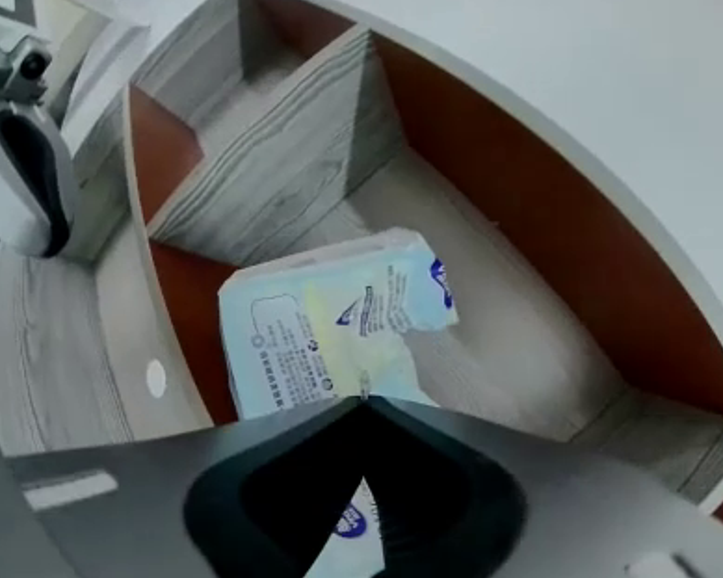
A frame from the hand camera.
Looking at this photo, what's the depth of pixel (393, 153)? About 249 millimeters.
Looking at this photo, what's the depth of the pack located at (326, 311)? About 124 millimeters.
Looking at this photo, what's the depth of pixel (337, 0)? About 145 millimeters.
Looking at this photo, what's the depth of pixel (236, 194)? About 187 millimeters.
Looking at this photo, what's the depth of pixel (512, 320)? About 207 millimeters.
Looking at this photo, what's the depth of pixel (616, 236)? About 94 millimeters.
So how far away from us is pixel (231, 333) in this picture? About 126 millimeters.
